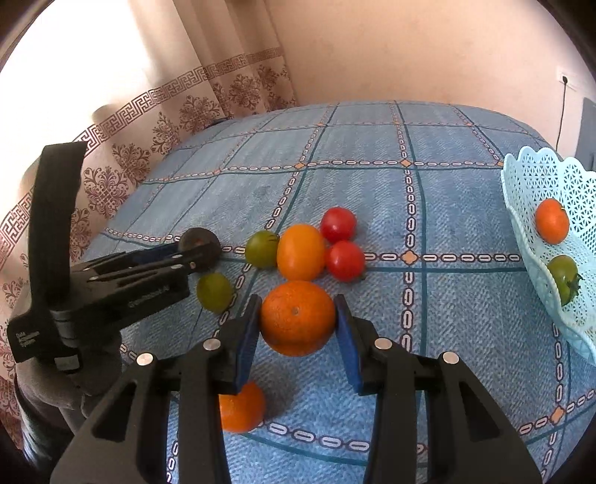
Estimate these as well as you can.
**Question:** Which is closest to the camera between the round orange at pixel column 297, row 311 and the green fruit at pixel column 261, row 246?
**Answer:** The round orange

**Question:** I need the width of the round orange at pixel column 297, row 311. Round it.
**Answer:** 4 cm

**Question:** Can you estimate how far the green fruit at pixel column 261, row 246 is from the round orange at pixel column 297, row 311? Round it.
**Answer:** 8 cm

